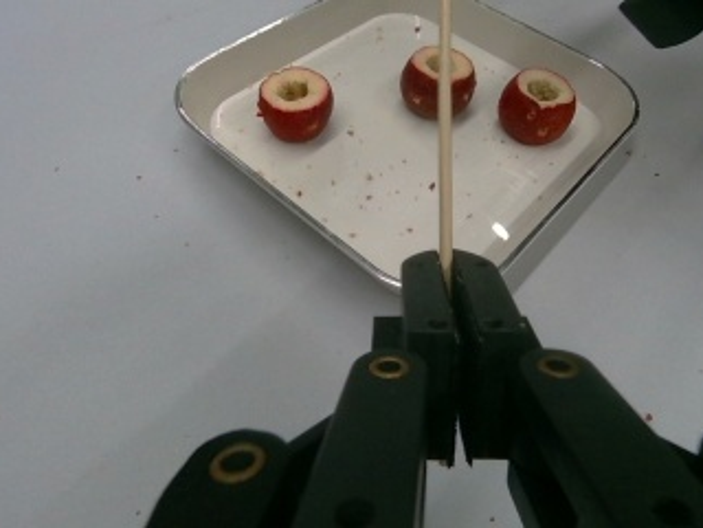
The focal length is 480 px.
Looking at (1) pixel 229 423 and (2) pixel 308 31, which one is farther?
(2) pixel 308 31

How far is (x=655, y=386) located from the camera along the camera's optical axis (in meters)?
0.14

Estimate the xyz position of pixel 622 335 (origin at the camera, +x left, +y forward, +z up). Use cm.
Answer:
(-9.1, 15.2, -2.4)

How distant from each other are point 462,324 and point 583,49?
0.23 metres

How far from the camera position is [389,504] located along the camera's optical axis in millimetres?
43

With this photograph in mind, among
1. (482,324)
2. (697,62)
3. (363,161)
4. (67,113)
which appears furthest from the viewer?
(697,62)

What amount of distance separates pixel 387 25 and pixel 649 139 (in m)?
0.14

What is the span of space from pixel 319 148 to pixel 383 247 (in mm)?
55

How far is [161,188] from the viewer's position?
0.19 metres

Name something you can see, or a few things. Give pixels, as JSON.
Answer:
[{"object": "skewer", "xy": [444, 144]}, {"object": "tray", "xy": [574, 210]}]

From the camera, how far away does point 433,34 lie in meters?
0.24

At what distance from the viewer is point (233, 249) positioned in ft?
0.57

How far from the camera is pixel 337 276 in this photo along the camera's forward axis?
16.7 cm

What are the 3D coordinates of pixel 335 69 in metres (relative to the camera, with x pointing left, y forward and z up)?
(0.007, 0.224, 0.091)

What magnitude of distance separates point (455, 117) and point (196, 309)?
0.435ft

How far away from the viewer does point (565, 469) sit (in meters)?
0.05

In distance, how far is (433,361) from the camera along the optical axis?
0.226 feet

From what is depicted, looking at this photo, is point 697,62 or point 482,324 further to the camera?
point 697,62
